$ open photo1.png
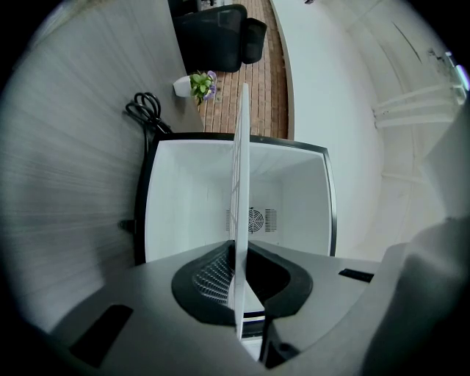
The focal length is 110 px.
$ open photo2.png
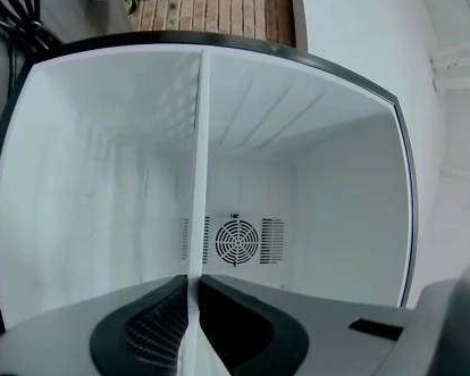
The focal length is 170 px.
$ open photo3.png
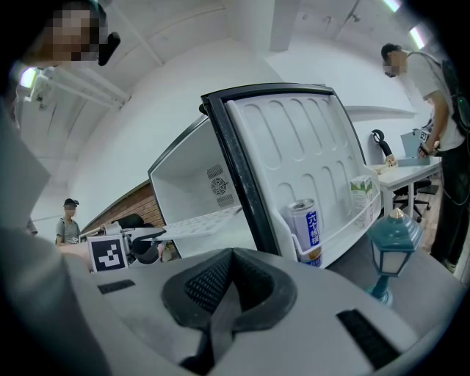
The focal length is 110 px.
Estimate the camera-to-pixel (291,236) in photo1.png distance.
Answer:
Around 0.341 m.
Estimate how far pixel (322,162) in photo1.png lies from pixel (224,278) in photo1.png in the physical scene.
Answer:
The distance is about 0.319 m.
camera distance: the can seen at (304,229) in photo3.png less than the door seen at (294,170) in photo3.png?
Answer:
Yes
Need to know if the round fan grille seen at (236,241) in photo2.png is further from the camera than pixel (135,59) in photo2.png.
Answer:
Yes
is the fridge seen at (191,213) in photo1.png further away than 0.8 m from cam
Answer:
No
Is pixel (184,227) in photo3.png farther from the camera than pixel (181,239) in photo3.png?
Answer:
No
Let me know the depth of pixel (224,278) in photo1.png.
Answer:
Estimated at 0.083 m.
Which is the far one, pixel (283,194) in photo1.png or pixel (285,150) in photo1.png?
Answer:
Pixel (283,194) in photo1.png lies farther out.
